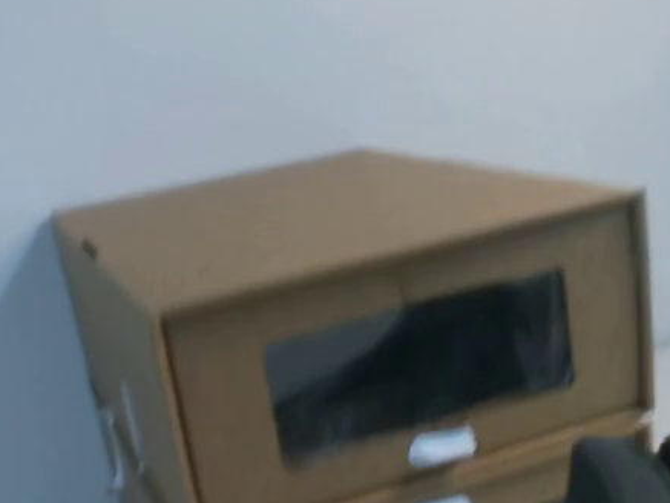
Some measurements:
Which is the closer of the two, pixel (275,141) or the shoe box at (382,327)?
the shoe box at (382,327)
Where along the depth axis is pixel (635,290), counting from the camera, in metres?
around 0.512 m
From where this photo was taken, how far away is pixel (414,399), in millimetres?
around 475 mm
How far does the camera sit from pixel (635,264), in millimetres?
around 509 mm
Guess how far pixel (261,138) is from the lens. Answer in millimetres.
around 709 mm
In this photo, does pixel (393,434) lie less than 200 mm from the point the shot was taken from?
no
